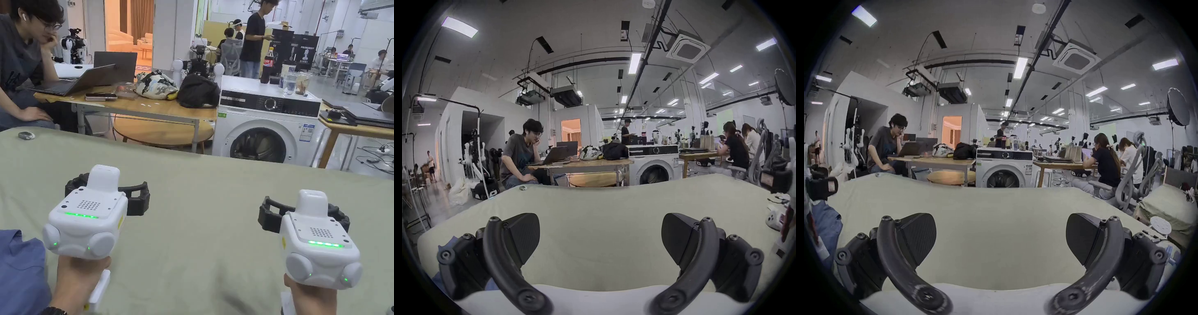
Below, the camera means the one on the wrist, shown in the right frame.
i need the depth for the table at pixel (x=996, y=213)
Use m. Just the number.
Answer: 0.51
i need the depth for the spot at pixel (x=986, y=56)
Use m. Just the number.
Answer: 3.52
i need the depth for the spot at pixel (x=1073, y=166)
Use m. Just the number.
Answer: 1.17
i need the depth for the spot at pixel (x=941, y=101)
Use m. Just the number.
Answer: 5.63
